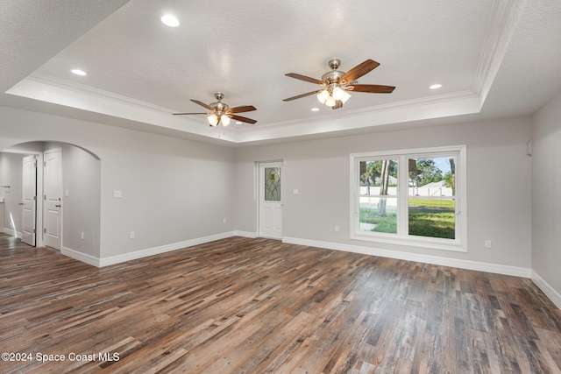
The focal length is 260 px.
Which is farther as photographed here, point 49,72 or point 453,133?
point 453,133

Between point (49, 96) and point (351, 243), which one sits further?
point (351, 243)

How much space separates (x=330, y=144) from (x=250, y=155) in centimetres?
229

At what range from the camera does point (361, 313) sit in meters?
2.80

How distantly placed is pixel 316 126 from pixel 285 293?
3.33m

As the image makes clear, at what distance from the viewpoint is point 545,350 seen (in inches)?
84.9

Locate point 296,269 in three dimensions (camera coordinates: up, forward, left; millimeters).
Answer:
(-1385, 4289, -272)

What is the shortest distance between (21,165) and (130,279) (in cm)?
561

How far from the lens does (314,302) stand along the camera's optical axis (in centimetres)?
305

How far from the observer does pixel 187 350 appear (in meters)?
2.13

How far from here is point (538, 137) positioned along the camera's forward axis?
362 centimetres

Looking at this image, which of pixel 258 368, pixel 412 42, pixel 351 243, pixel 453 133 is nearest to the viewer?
pixel 258 368

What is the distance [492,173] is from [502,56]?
2.66 m

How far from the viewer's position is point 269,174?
696cm

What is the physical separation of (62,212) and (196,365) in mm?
5160

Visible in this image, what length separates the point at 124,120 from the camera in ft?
13.8

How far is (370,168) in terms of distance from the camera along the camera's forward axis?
17.7 feet

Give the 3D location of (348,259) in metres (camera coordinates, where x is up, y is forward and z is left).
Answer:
(-1.38, 4.86, -1.29)

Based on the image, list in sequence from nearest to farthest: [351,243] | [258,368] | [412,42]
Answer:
[258,368] < [412,42] < [351,243]

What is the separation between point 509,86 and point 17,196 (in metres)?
10.3

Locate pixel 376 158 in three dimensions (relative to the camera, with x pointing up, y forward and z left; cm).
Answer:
(60, 528, -199)

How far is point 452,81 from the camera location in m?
3.40
